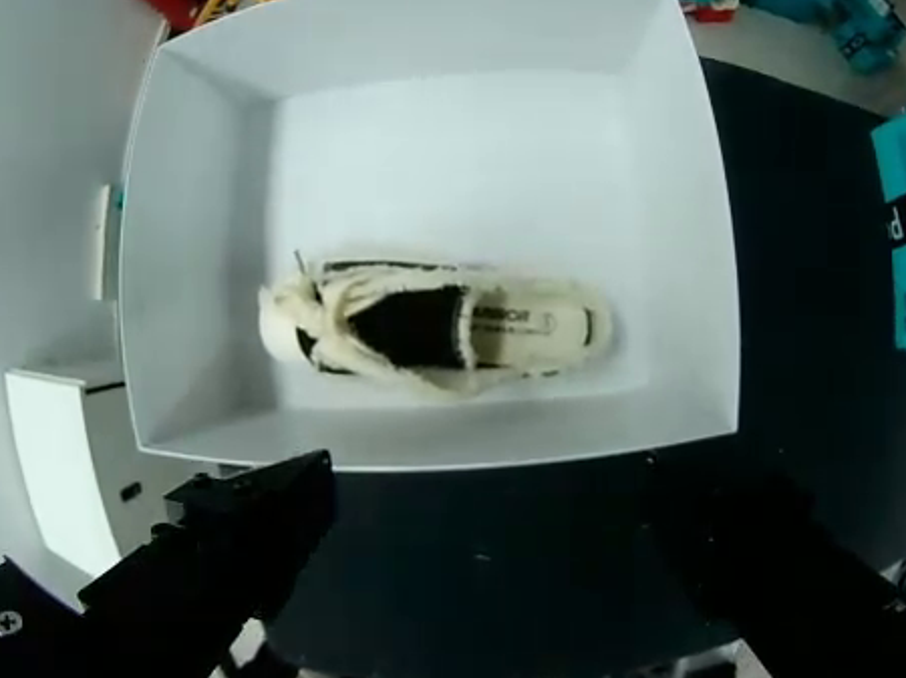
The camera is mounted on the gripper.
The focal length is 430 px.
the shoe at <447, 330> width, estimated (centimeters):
8.2
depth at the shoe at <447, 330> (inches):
10.9
